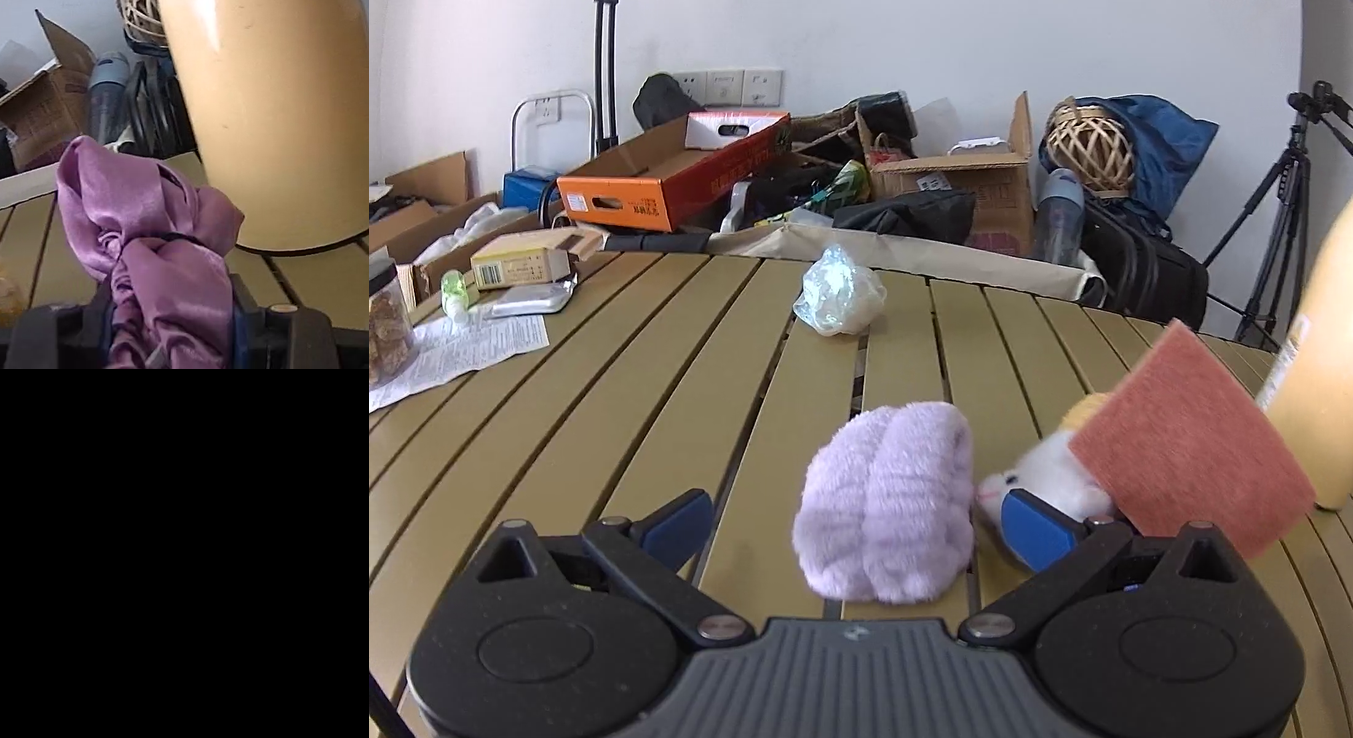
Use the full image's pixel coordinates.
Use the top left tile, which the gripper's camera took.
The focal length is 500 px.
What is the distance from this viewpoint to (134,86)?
66.9cm

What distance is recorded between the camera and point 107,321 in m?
0.105

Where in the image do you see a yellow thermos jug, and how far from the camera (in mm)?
[272,61], 283 mm

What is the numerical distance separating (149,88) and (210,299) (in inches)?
21.23

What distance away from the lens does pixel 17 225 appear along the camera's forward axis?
21.50 inches

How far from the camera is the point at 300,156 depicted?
11.89 inches

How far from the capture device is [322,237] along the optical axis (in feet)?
1.044

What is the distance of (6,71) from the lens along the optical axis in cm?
98.1

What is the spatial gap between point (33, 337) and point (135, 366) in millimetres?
28

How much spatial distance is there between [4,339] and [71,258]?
34.1 cm

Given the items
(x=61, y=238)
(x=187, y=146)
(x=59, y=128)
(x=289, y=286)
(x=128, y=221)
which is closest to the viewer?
(x=128, y=221)

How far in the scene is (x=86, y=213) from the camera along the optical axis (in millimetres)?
147

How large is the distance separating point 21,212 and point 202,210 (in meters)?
0.477

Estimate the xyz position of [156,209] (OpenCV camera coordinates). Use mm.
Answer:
(-8, 7, 140)

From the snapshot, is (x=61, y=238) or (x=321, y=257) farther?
(x=61, y=238)

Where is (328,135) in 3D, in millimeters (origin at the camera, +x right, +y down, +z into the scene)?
(89, -30, 298)

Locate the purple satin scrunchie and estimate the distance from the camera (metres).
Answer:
[166,288], 0.115 metres

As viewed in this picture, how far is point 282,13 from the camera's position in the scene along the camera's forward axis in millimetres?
273

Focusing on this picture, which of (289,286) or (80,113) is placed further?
(80,113)
